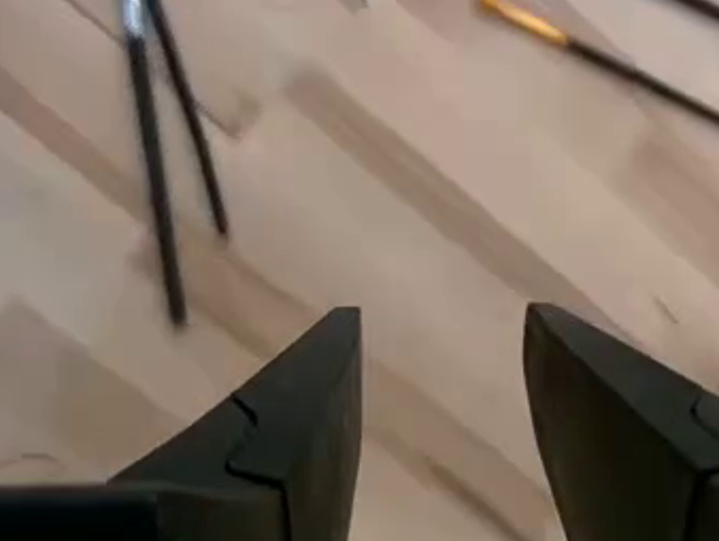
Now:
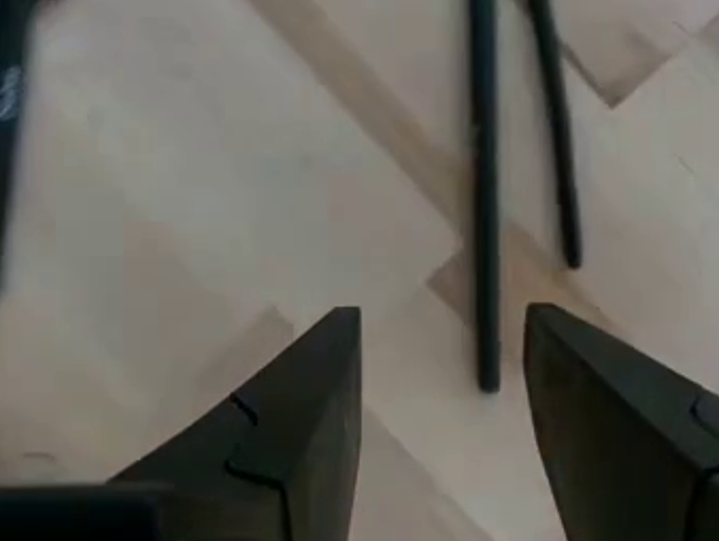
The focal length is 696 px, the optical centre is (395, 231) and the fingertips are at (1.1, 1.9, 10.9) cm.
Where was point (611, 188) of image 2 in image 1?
[244, 188]
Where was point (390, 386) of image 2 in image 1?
[105, 335]
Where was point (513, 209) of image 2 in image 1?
[180, 206]
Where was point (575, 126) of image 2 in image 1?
[213, 150]
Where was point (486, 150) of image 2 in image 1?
[155, 169]
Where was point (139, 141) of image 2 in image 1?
out of view
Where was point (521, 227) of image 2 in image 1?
[187, 217]
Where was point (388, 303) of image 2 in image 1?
[99, 279]
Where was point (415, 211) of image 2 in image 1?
[109, 215]
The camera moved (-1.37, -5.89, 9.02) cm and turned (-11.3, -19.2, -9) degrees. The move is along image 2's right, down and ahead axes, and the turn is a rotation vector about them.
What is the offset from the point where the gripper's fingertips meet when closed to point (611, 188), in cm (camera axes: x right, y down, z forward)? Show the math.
In image 1: (244, 188)
Lens distortion: small
With the camera's turn undone = (244, 188) rotated by (11.3, 19.2, 9) degrees = (499, 42)
Shift in y = 42 - 188 = -146 px
Pixels from centre = 42 - 231 = -189 px
Depth = (focal length · move down - pixels from centre · move ahead) / shift = (696 · (-5.89) - (-189) · 9.02) / (-146) = (-4099.44 - (-1704.78)) / (-146) = -2394.66 / (-146) = 16.4 cm
Right of the camera = (x - centre x) · depth / focal length = (611 - 395) · 16.4 / 696 = 5.1 cm
Down from the camera = (y - centre y) · depth / focal length = (188 - 231) · 16.4 / 696 = -1.0 cm
Offset = (right, down, depth) - fingertips = (5.1, -1.0, 16.4) - (1.1, 1.9, 10.9) = (4.0, -2.9, 5.5) cm
Would the fingertips close on that exact spot? no
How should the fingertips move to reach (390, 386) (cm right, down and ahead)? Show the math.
In image 1: (105, 335)
Lens distortion: small
With the camera's turn undone = (105, 335) rotated by (11.3, 19.2, 9) degrees = (353, 168)
Shift in y = 168 - 386 = -218 px
Pixels from centre = 168 - 231 = -63 px
Depth = (focal length · move down - pixels from centre · move ahead) / shift = (696 · (-5.89) - (-63) · 9.02) / (-218) = (-4099.44 - (-568.26)) / (-218) = -3531.18 / (-218) = 16.2 cm
Right of the camera = (x - centre x) · depth / focal length = (390 - 395) · 16.2 / 696 = -0.1 cm
Down from the camera = (y - centre y) · depth / focal length = (386 - 231) · 16.2 / 696 = 3.6 cm
Offset = (right, down, depth) - fingertips = (-0.1, 3.6, 16.2) - (1.1, 1.9, 10.9) = (-1.2, 1.7, 5.3) cm
Would the fingertips close on that exact spot? no
